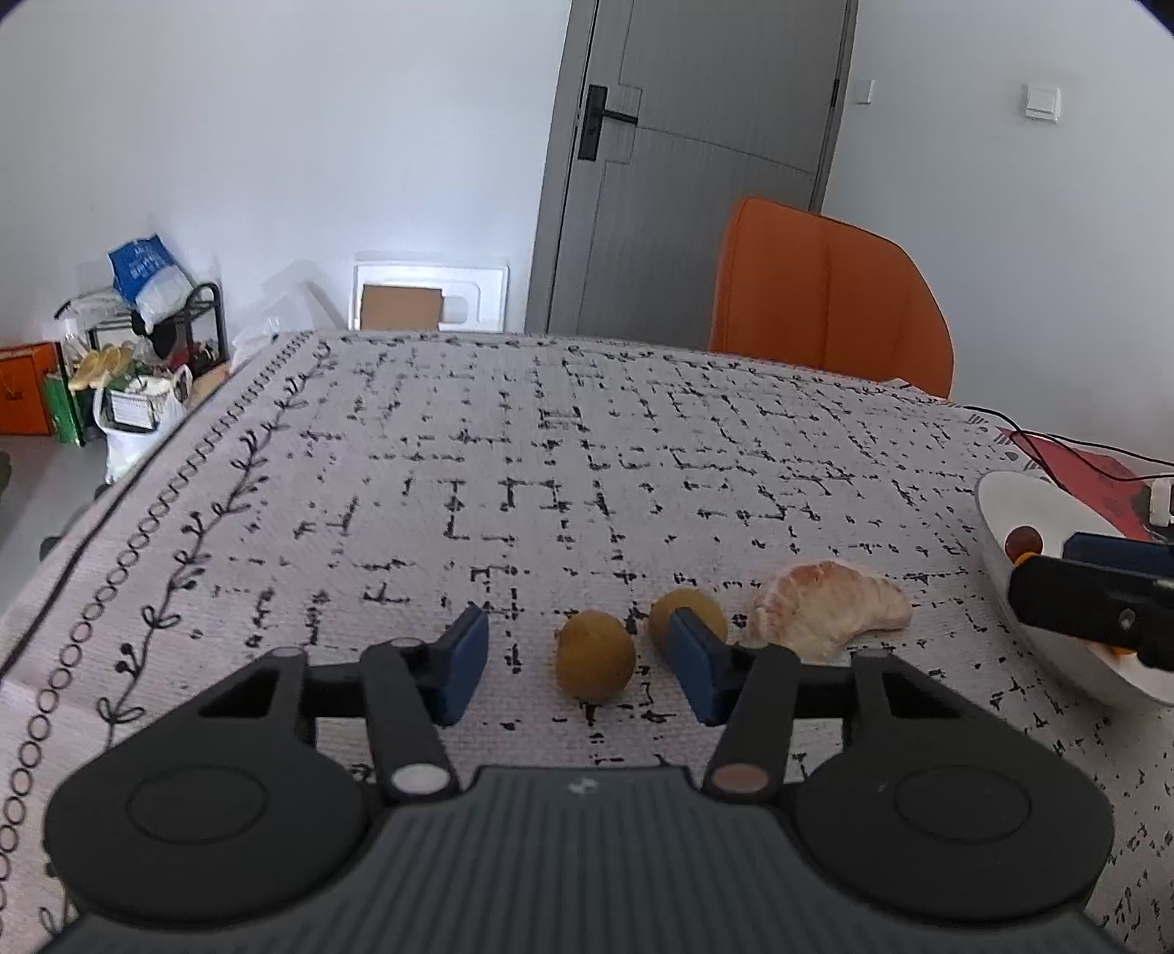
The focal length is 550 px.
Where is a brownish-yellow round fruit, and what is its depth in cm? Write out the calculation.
Location: (596, 654)
Endpoints: (595, 610), (595, 703)
Size in the image = 703 - 610 = 93 px
Real size: about 2.8 cm
Distance = focal length * real size / size in the image = 550 * 2.8 / 93 = 16.6 cm
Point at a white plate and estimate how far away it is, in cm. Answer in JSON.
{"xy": [1012, 501], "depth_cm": 26.5}
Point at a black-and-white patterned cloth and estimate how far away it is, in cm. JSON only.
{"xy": [360, 485], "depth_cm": 22.9}
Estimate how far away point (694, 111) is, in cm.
127.0
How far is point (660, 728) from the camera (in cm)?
15.5
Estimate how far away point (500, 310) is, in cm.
153.2
